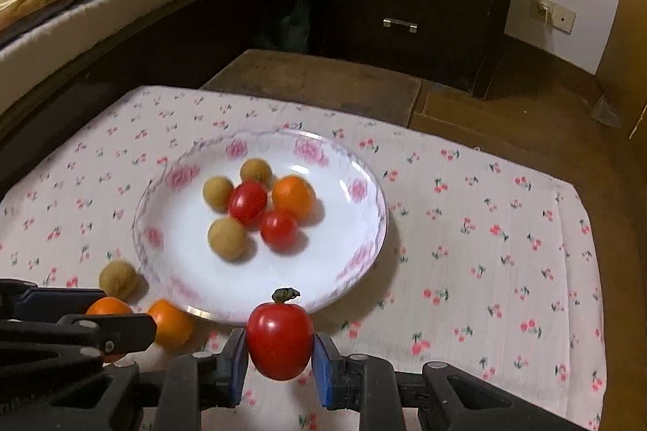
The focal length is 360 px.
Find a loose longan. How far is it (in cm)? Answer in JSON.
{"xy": [119, 279], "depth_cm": 24.6}
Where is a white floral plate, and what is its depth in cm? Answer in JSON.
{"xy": [188, 287], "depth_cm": 24.3}
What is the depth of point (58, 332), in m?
0.107
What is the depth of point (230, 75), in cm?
47.3
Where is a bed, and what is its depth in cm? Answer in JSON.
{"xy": [13, 23], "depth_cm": 27.7}
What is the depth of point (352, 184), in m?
0.285
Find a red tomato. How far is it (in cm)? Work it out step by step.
Location: (280, 340)
Endpoints: (263, 303), (298, 375)
Span in pixels = sqrt((298 - 263)**2 + (375 - 303)**2) = 80 px
Actual span ~ 3.2 cm
Depth = focal length * actual span / span in pixels = 360 * 3.2 / 80 = 14.4 cm
